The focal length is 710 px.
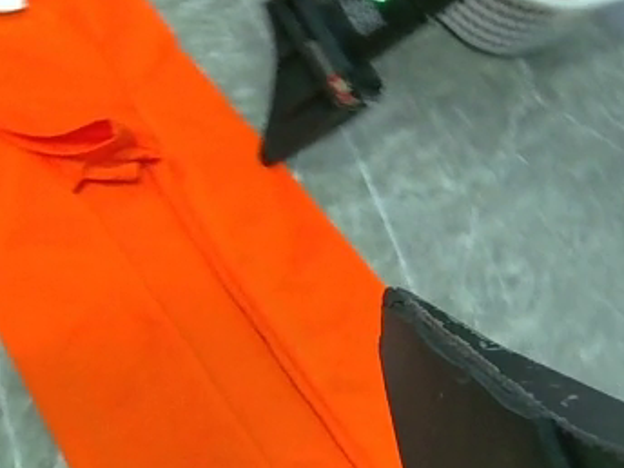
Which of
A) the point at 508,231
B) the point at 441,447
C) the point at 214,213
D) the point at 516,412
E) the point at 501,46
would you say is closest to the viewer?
the point at 516,412

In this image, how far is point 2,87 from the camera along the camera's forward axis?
19.70 inches

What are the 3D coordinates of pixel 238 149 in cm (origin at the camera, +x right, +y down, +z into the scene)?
(-5.7, -6.5, 54.0)

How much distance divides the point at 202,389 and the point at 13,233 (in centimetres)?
15.9

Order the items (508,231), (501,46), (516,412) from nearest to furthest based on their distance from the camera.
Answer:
1. (516,412)
2. (508,231)
3. (501,46)

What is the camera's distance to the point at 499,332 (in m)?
0.528

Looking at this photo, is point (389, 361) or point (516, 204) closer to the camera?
point (389, 361)

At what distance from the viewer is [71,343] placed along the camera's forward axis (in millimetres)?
414

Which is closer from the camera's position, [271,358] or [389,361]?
[389,361]

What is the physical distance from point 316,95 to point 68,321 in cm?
23.4

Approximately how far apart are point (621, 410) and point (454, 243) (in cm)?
47.7

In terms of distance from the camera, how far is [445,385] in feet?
0.370

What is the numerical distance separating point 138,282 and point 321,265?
0.129 meters

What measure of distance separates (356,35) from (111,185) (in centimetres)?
19.9

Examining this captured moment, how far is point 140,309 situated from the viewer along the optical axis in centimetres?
44.3

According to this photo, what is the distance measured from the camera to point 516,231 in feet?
1.940

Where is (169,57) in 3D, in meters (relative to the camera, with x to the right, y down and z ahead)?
(-0.117, -0.146, 0.571)

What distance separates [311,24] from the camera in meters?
0.484

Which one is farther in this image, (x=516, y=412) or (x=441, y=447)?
(x=441, y=447)

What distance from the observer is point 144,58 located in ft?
1.841

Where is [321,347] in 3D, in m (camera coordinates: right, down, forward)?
(0.005, 0.074, 0.471)

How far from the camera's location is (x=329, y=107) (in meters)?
0.507

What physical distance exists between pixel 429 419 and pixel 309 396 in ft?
1.102
